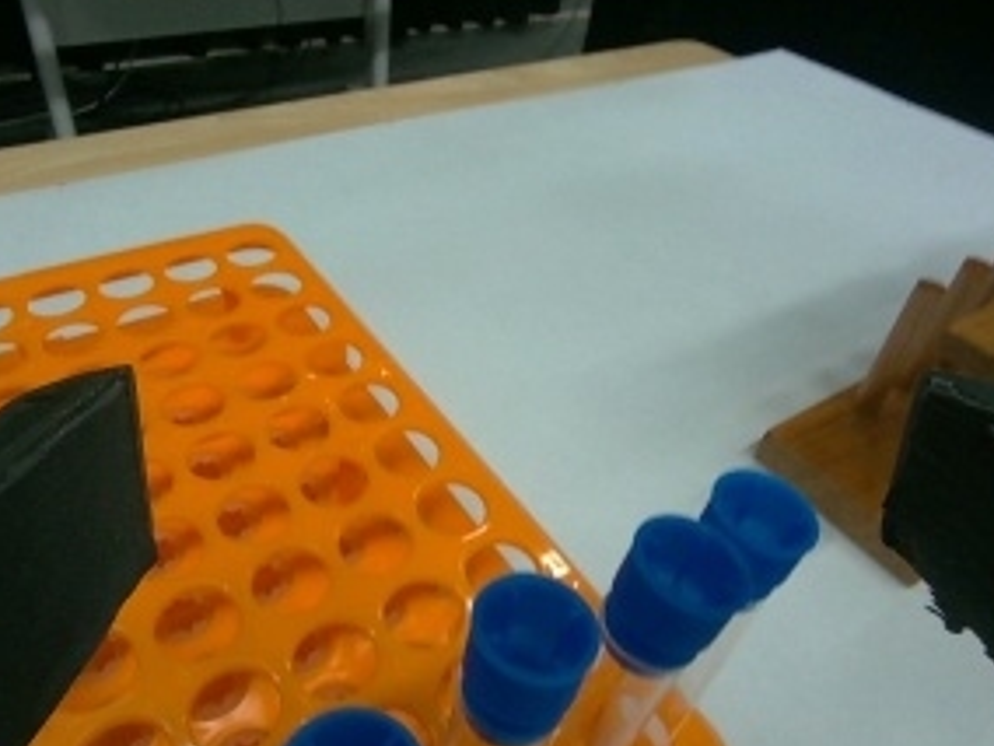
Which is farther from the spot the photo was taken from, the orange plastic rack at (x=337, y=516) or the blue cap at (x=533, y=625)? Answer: the orange plastic rack
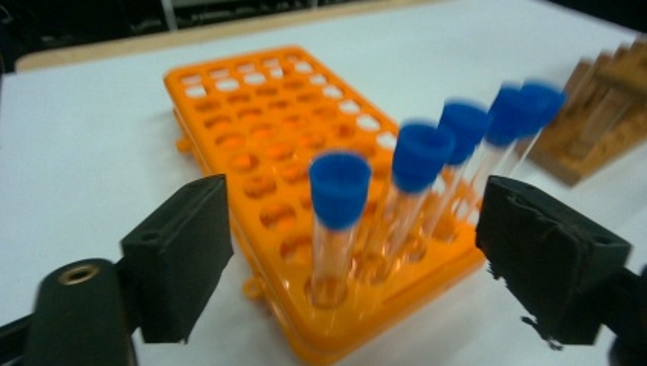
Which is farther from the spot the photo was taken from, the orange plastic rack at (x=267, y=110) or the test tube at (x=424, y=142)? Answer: the orange plastic rack
